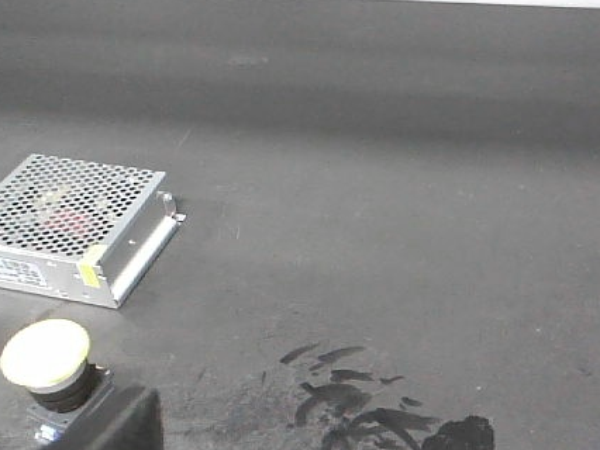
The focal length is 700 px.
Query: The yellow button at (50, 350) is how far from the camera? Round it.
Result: ~33 centimeters
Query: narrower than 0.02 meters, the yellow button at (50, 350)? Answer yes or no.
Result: no
